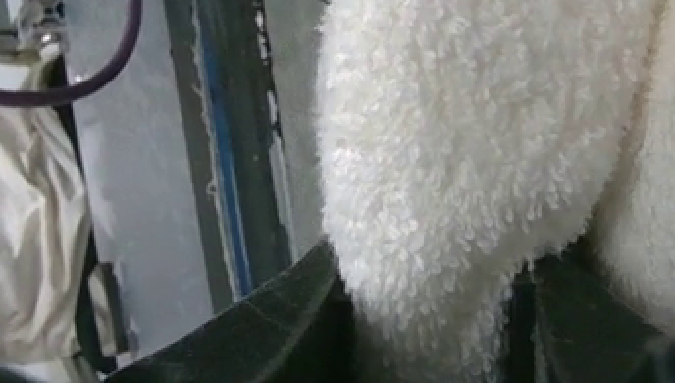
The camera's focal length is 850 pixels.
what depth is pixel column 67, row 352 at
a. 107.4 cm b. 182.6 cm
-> a
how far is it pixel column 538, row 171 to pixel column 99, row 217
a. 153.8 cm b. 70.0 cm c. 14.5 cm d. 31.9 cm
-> b
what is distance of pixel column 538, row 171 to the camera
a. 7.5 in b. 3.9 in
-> b
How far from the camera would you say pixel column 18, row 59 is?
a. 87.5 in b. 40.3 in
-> b
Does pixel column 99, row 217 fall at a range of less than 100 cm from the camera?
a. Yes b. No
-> a
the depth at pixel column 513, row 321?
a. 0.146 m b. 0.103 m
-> b
